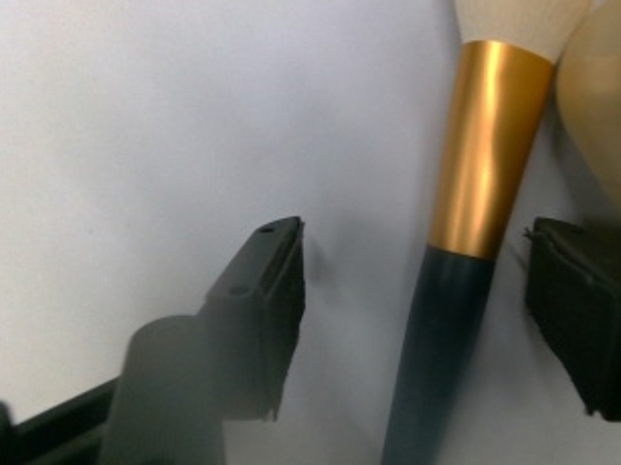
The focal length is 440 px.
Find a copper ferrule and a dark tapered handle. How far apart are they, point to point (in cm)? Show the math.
Copper ferrule: pixel (504, 75), depth ≈ 9.5 cm
Dark tapered handle: pixel (454, 282), depth ≈ 9.9 cm
Gap in the image plane ≈ 4.6 cm
Depth gap = 9.9 - 9.5 = 0.4 cm
Straight-line distance = √(gap in the image plane² + depth gap²) = √(4.6² + 0.4²) = 4.6 cm
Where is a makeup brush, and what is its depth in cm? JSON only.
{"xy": [518, 15], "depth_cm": 9.1}
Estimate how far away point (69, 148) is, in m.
0.114
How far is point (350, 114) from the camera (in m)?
0.112
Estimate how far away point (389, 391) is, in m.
0.116
